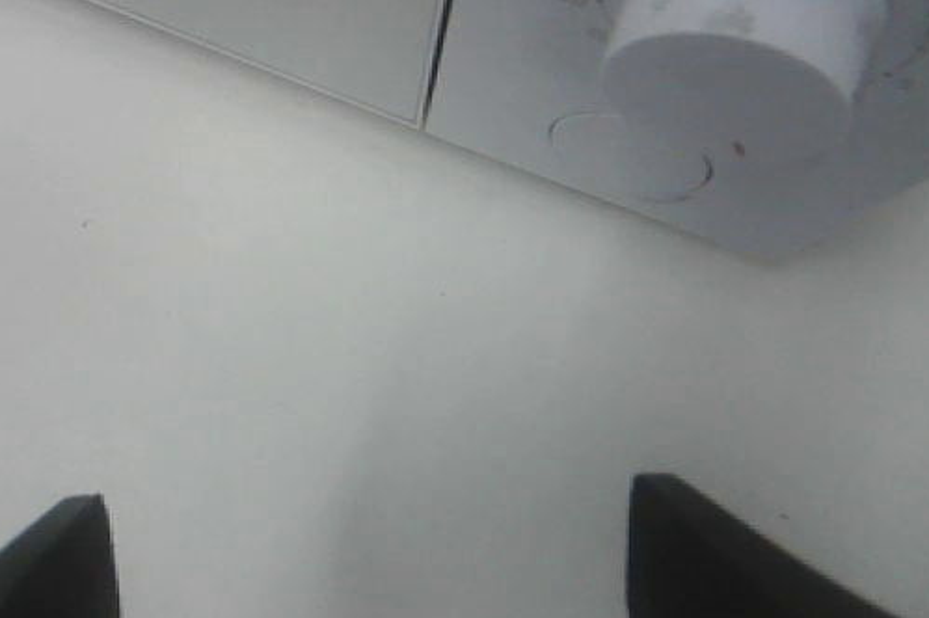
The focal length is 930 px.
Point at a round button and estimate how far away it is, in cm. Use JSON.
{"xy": [607, 159], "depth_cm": 20.7}
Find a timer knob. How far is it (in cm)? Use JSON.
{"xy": [740, 51], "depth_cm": 12.5}
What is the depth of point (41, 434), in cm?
23.6
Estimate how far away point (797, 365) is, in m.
0.243
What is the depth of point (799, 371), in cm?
24.3
